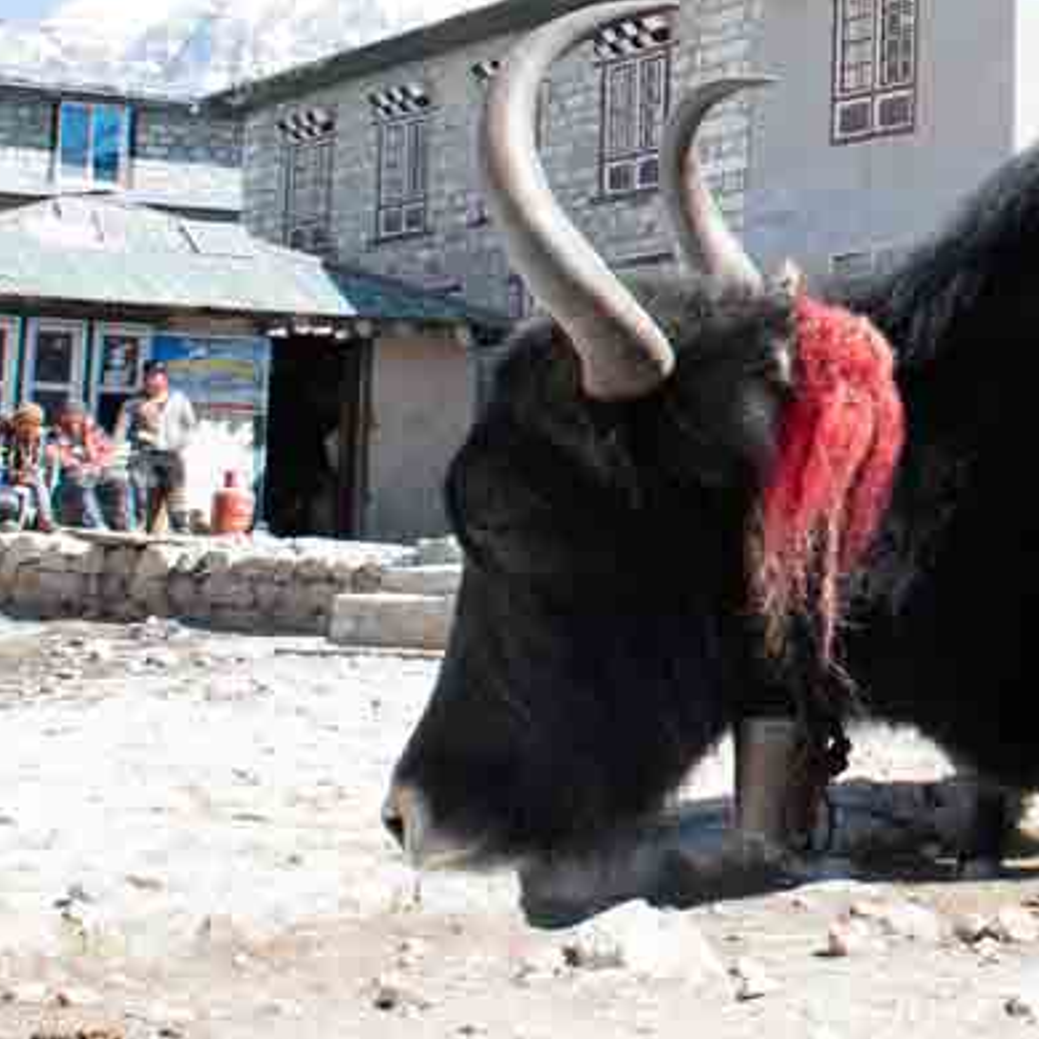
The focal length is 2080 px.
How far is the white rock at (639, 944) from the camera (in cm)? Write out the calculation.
Opposite edges: (561, 939), (715, 952)
True size: about 37.8 cm
Size in the image = sqrt((715 - 561)^2 + (952 - 939)^2) = 155 px
Distance = focal length * true size / size in the image = 2080 * 37.8 / 155 = 507.3 cm
